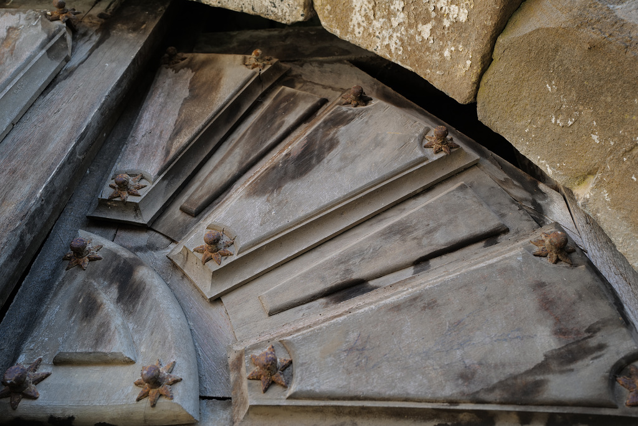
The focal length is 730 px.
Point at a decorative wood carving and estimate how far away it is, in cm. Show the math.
Location: (319, 189)
Edge pixels: (182, 268), (432, 126)
Size in the image = sqrt((432 - 182)**2 + (268 - 126)**2) = 288 px
Actual size ~ 36.1 cm
Depth = focal length * actual size / size in the image = 730 * 36.1 / 288 = 91.5 cm
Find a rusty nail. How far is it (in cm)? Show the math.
Location: (156, 382)
Edge pixels: (138, 400), (174, 361)
Size in the image = sqrt((174 - 138)**2 + (400 - 361)**2) = 53 px
Actual size ~ 5.6 cm
Depth = focal length * actual size / size in the image = 730 * 5.6 / 53 = 77.1 cm
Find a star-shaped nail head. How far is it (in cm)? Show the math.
Location: (269, 369)
Edge pixels: (265, 392), (273, 346)
Size in the image = sqrt((273 - 265)**2 + (392 - 346)**2) = 47 px
Actual size ~ 4.8 cm
Depth = focal length * actual size / size in the image = 730 * 4.8 / 47 = 74.6 cm
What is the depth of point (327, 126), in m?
0.982
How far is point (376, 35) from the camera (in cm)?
96.7
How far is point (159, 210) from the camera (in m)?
0.964
